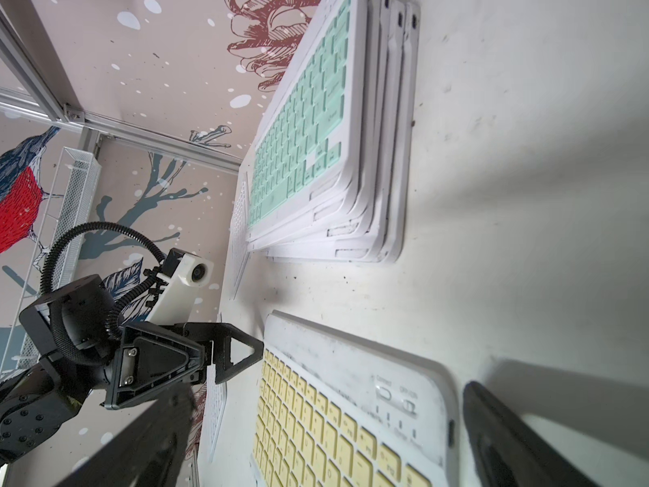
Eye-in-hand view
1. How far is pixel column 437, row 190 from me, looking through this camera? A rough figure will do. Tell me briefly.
Around 0.13 m.
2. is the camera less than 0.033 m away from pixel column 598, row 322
no
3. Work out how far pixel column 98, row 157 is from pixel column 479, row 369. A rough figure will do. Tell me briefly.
0.90 m or so.
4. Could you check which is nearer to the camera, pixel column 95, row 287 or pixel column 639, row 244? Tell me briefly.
Pixel column 639, row 244, by the look of it.
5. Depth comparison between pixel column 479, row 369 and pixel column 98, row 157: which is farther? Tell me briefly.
That's pixel column 98, row 157.
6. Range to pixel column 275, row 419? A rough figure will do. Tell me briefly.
0.26 m, roughly.
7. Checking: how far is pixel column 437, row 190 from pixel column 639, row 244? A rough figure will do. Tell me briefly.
Roughly 0.07 m.
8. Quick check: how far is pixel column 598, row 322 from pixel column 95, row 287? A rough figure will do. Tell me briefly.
About 0.39 m, straight-line.
